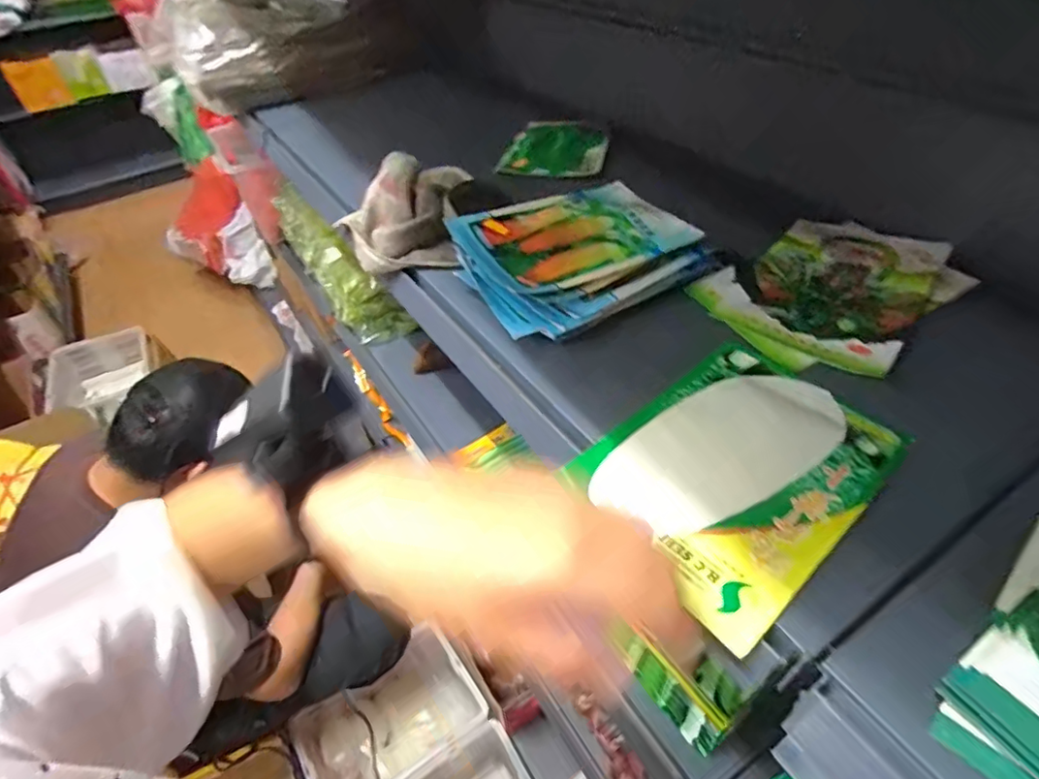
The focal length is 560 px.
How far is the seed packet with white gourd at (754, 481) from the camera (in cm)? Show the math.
Edge pixels: (893, 430), (700, 623)
True span ≈ 15.9 cm
Span in pixels = √((893 - 700)² + (623 - 430)²) = 273 px
Distance = focal length × true span / span in pixels = 560 × 15.9 / 273 = 32.6 cm
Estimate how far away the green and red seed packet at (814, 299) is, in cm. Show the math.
Edge pixels: (690, 284), (948, 302)
True span ≈ 20.3 cm
Span in pixels = √((948 - 690)² + (302 - 284)²) = 259 px
Distance = focal length × true span / span in pixels = 560 × 20.3 / 259 = 43.9 cm
